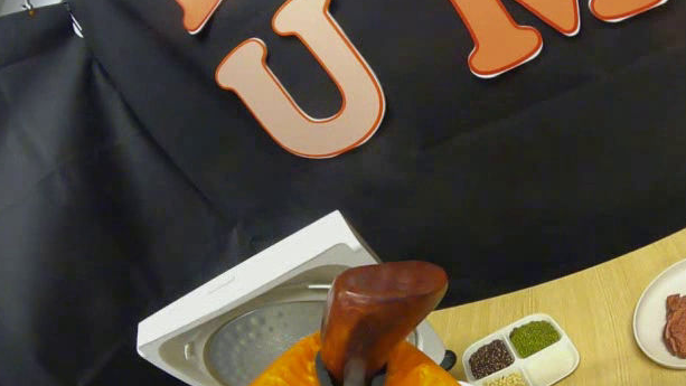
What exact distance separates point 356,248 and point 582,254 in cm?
57.1

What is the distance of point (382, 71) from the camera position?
0.54 meters

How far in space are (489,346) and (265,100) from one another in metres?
0.62

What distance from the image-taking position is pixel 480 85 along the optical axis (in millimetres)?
495

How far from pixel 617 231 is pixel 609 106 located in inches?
10.33

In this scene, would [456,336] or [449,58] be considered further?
[456,336]

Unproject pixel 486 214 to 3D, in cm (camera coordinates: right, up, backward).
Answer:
(25.7, -4.6, -61.0)

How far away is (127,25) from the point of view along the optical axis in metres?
0.69

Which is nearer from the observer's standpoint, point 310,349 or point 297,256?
point 310,349

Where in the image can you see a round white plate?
(654, 309)

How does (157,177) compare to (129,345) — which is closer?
(129,345)

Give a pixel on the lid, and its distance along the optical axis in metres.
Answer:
(254, 309), 0.249 metres

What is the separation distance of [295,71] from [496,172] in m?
0.40

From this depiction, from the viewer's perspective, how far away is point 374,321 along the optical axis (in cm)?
8.9

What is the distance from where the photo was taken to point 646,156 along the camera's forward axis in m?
0.43

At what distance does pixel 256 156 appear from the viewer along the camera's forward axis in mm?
758

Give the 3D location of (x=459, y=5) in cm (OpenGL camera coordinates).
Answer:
(16.9, 30.6, -43.6)

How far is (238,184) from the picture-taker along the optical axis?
0.81 metres

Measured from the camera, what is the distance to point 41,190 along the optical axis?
0.55 metres
